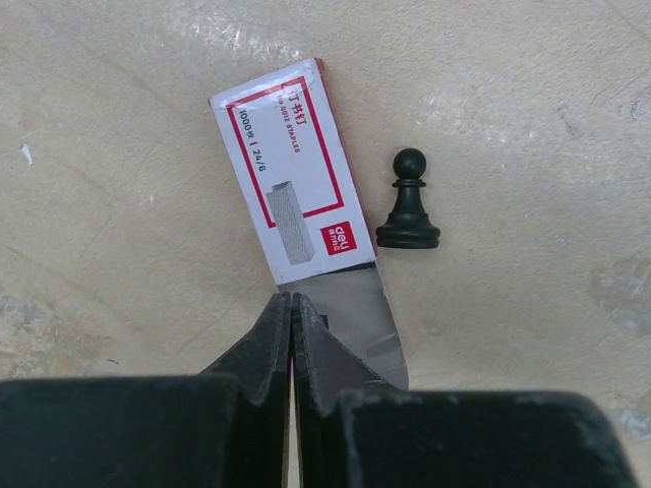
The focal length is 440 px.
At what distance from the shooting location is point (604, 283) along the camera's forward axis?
0.524 feet

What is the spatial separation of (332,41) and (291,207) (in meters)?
0.06

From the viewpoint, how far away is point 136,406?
0.03 meters

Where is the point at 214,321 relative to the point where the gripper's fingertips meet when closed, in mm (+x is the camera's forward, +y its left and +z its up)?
(32, 34, -4)

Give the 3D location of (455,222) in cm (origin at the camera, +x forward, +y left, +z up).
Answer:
(15.9, -4.5, 0.8)

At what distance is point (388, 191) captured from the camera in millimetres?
158

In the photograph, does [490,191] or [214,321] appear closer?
[490,191]

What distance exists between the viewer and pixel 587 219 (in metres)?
0.15

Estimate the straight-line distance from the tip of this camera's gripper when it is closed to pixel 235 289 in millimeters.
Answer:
38

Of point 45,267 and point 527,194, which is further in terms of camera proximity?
point 45,267

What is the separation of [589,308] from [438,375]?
0.06 meters

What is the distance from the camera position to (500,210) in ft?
0.51

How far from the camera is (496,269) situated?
16.2 cm

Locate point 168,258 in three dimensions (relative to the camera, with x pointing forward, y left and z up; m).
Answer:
(0.174, 0.063, -0.006)

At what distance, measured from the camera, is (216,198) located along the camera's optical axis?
165 mm

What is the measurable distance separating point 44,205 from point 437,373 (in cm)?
17.2

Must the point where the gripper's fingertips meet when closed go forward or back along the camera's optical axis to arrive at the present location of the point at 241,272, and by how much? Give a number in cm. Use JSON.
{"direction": "forward", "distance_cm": 2.5}

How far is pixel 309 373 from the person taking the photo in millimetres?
81

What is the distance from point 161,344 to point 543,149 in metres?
0.16

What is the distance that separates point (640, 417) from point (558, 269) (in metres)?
0.07

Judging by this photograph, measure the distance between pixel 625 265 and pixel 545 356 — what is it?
42 millimetres

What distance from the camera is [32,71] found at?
0.517ft

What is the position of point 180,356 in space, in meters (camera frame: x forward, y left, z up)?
(0.186, 0.063, -0.049)

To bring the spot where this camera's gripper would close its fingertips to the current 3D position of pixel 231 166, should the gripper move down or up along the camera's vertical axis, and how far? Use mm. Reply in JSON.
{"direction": "up", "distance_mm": 57}

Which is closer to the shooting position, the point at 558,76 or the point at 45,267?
the point at 558,76
